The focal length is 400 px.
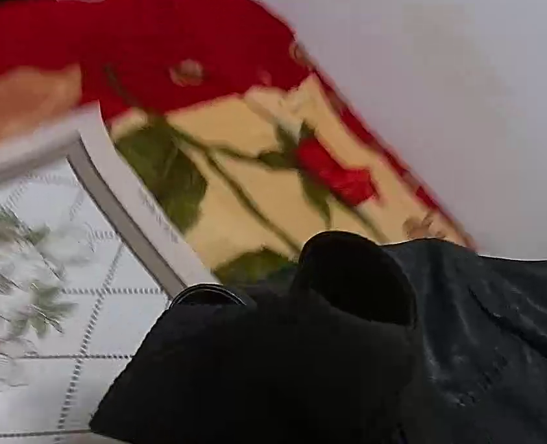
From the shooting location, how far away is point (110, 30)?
446 mm

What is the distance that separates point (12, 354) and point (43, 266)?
7.2 cm

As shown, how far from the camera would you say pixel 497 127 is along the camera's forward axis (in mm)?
684

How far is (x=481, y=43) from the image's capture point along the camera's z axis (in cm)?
63.4

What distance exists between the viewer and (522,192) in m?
0.70

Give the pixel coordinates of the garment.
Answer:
[309,356]

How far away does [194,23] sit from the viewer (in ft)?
1.92

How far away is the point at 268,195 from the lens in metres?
0.47

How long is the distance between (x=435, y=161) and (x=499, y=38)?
0.30 meters

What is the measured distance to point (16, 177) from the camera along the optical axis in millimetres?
279

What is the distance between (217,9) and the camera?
2.199 ft

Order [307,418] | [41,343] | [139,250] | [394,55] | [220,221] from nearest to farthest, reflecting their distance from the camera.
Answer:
[307,418] → [41,343] → [139,250] → [220,221] → [394,55]

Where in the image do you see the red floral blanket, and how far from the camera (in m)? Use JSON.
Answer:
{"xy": [243, 148], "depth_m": 0.487}

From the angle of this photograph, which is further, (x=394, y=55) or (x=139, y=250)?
(x=394, y=55)

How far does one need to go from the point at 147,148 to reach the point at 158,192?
0.06 meters

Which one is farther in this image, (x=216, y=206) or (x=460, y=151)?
(x=460, y=151)

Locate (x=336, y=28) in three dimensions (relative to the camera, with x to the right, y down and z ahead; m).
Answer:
(0.122, -0.413, 0.761)

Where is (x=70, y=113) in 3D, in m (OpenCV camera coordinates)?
(-0.198, -0.110, 0.341)

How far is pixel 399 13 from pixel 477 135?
0.29m
